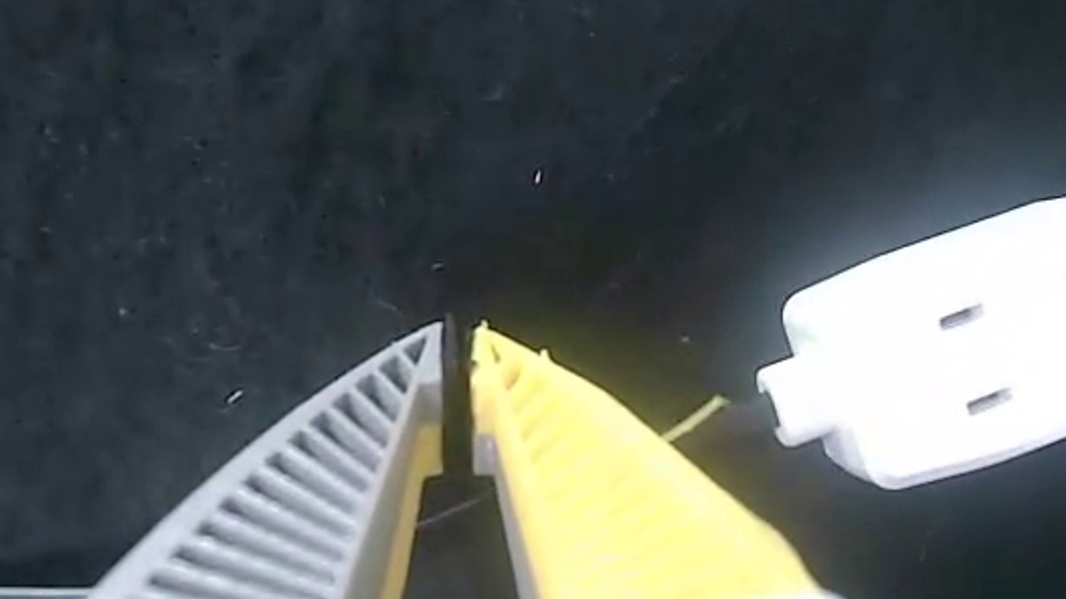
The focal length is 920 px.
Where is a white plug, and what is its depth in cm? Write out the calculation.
Location: (1010, 332)
Edge pixels: (929, 239), (1006, 459)
Span in the image = √((1006 − 929)² + (459 − 239)²) = 233 px
Actual span ≈ 3.1 cm
Distance from the camera = focal length × actual span ÷ span in the image = 920 × 3.1 ÷ 233 = 12.2 cm
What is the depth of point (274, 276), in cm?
13.0
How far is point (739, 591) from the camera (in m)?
0.078
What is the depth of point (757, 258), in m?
0.137
